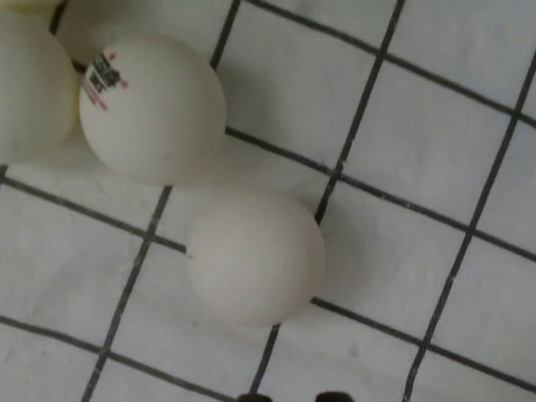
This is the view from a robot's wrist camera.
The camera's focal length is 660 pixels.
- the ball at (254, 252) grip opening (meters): 0.039
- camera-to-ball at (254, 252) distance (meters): 0.179
